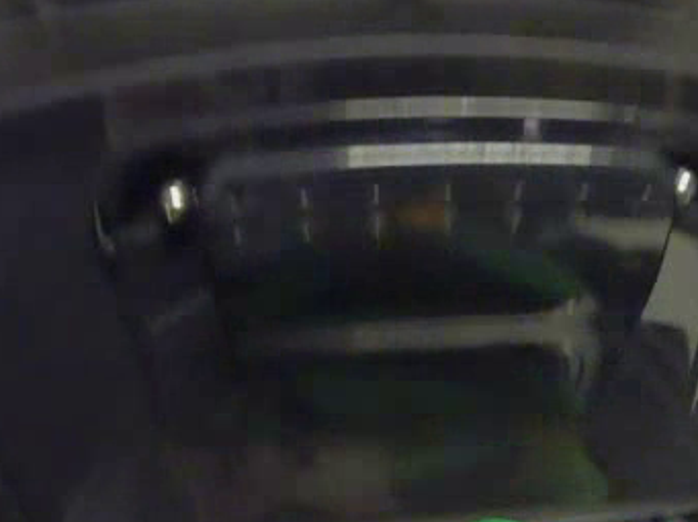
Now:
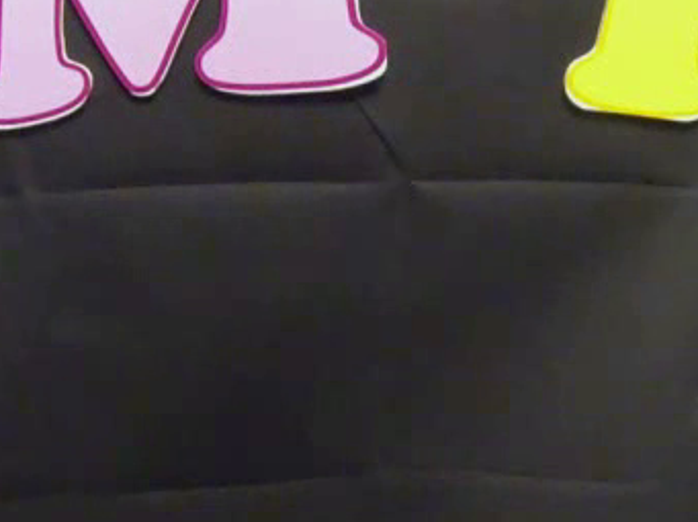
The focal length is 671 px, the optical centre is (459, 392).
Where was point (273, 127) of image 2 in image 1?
out of view
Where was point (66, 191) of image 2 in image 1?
[82, 4]
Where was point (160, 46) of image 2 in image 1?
out of view
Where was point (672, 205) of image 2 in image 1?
[655, 23]
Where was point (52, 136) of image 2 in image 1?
out of view
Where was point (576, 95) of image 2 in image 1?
out of view
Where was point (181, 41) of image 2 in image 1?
out of view
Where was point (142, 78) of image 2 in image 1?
out of view
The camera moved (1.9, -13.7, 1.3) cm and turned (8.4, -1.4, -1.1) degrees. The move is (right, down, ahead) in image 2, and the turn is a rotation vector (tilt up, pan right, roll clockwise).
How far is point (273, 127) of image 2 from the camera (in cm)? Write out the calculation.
Same point in image 1: out of view, so can't triangulate
Estimated depth ~ 49.9 cm
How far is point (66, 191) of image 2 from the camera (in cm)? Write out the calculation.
Same point in image 1: (82, 4)
Lens distortion: too large to triangulate
Estimated depth ~ 48.6 cm
